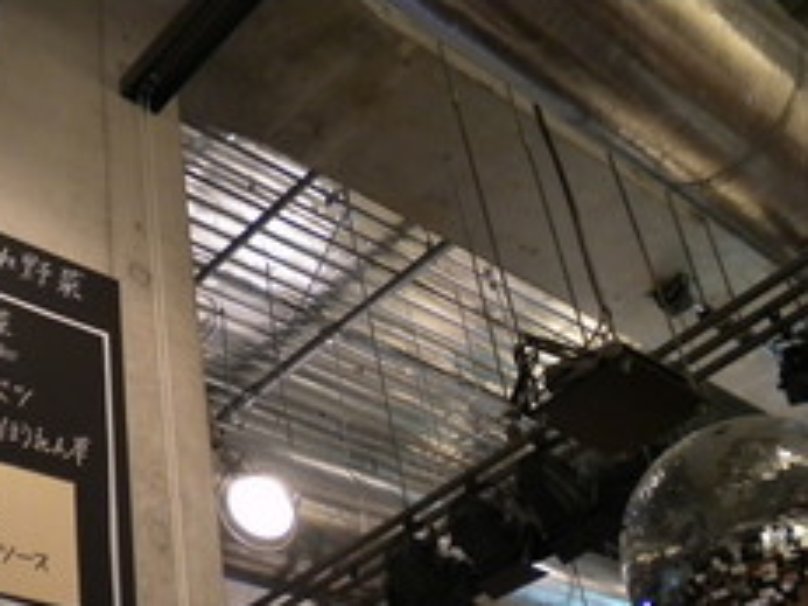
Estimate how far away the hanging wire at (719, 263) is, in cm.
368.4
